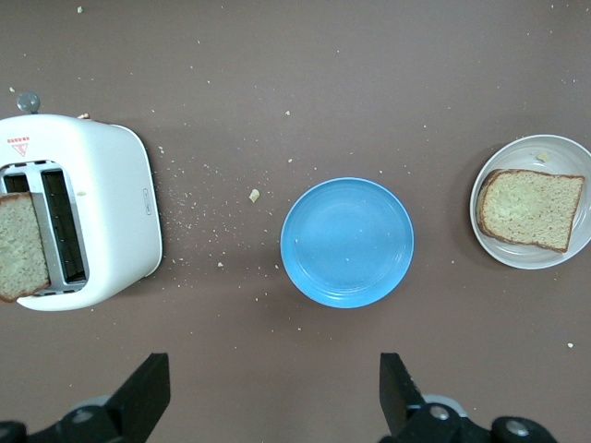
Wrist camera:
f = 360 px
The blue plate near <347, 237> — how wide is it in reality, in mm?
It's about 196mm across.

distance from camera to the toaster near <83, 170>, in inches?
Looks like 15.1in.

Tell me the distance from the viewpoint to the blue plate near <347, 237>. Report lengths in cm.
About 54.6cm from the camera.

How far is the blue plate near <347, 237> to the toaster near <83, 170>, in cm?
Close to 35.6cm.

